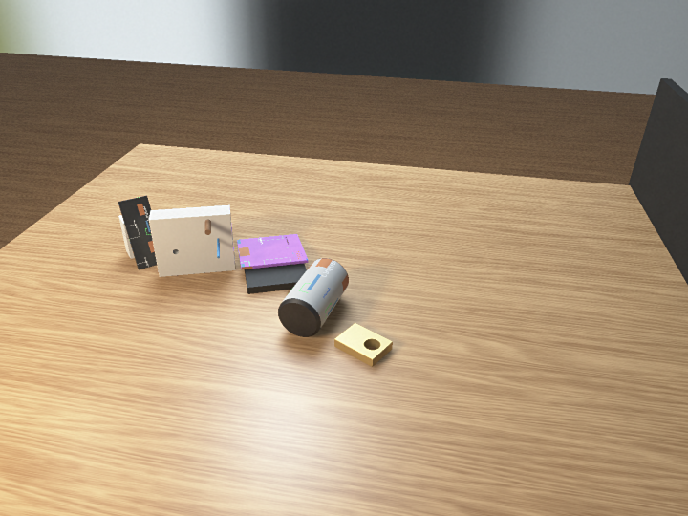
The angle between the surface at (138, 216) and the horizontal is 59°.
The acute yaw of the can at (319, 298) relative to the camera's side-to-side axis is 70°.
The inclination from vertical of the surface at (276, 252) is 82°.
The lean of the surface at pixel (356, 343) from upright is 89°.
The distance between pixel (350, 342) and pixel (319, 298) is 0.07 meters.
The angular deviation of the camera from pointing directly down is 58°.
